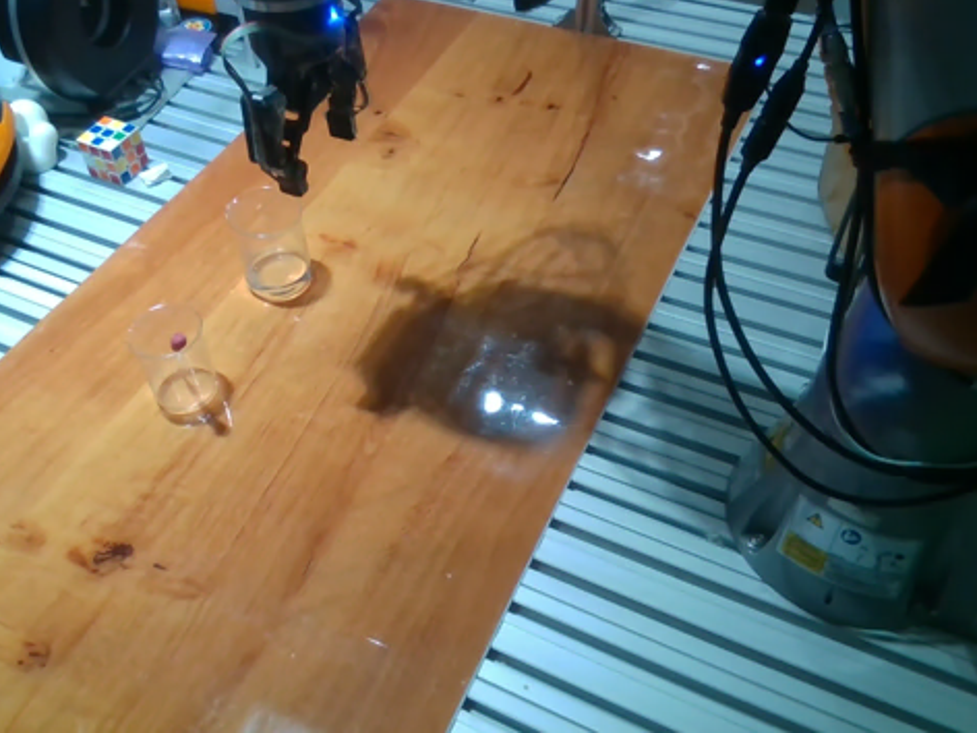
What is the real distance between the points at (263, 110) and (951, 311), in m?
0.491
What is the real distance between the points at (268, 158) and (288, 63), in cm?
7.7
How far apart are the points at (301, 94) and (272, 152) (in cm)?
5.4
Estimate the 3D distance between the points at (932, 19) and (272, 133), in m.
0.463
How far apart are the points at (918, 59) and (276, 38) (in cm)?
44.3
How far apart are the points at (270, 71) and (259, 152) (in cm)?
6.4
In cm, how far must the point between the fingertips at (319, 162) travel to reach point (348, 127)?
4.5
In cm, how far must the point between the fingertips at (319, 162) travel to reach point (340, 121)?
4.5
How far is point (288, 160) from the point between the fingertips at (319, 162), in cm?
7.1
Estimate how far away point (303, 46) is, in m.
0.717
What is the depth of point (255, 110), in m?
0.730
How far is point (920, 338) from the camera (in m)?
0.515
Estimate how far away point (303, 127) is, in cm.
76.6
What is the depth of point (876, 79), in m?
0.492
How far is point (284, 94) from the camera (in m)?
0.742
